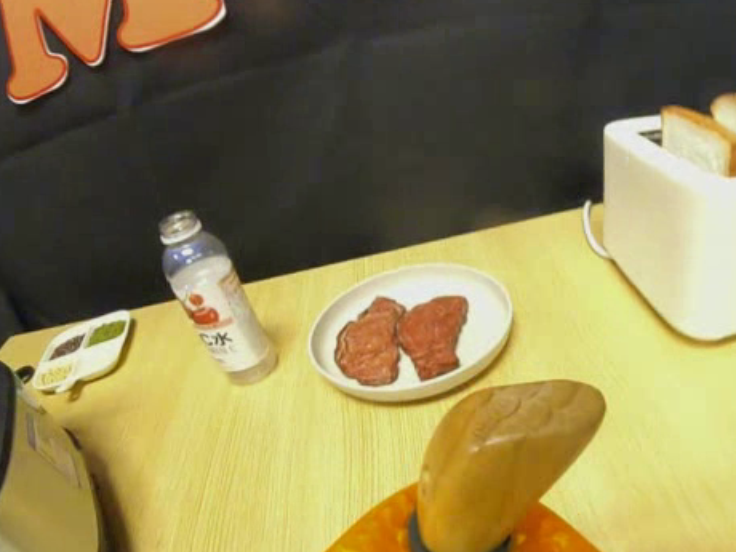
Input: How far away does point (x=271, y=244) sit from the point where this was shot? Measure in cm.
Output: 73.1 centimetres.
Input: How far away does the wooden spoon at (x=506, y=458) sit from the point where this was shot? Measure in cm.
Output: 9.1 centimetres.
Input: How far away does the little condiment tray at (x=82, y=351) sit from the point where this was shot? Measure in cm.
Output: 63.1 centimetres.
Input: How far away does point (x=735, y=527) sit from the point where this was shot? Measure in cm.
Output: 20.7 centimetres.
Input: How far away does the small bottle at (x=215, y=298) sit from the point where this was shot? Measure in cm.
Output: 45.9 centimetres.
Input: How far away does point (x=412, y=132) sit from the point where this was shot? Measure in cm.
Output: 64.6 centimetres.
